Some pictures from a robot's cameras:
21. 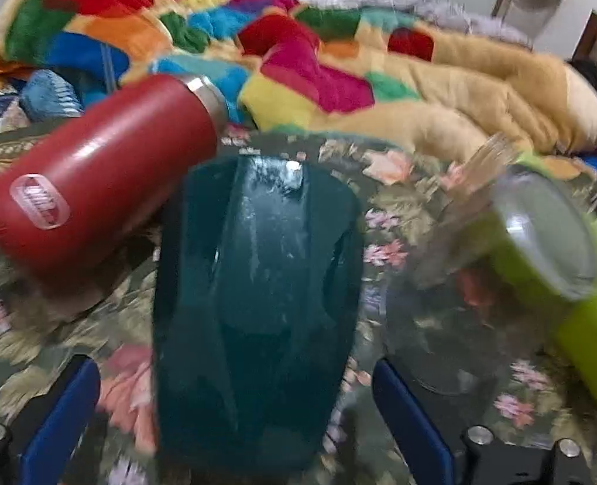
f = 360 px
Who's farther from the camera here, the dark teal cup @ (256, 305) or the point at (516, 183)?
The point at (516, 183)

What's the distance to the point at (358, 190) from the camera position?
20.1 cm

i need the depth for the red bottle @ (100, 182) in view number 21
12.0 cm

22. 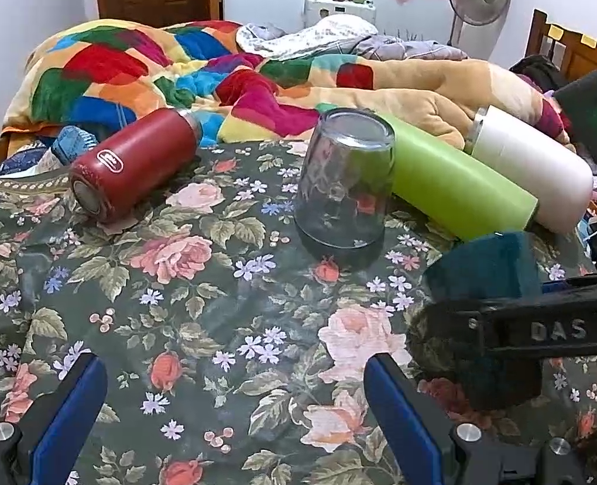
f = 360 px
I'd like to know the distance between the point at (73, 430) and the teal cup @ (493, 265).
19.4 cm

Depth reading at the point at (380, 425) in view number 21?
13.1 cm

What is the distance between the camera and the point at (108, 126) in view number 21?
12.6 cm

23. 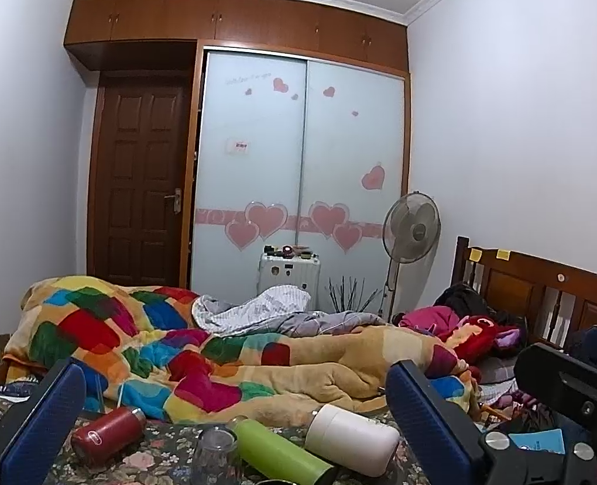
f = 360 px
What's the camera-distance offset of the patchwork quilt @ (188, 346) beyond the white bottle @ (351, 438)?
50.3 cm

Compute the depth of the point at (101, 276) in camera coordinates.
274.2 cm

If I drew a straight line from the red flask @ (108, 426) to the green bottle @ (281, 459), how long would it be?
25.5 cm

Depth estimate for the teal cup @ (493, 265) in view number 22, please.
17.2 cm

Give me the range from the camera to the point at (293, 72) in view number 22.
74.3 cm

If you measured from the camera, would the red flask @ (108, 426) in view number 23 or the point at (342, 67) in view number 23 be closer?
The red flask @ (108, 426) in view number 23

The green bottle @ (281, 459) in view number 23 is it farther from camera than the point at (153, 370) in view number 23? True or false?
False

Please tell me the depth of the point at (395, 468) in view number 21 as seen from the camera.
12.2 cm

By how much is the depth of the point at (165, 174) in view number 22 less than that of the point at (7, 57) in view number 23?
95.2 cm

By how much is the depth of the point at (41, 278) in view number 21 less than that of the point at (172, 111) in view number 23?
260.9 cm

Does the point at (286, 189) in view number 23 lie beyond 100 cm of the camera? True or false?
True

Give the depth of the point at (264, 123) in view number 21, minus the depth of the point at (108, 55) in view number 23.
-183.1 cm

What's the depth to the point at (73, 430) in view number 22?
7.0 cm

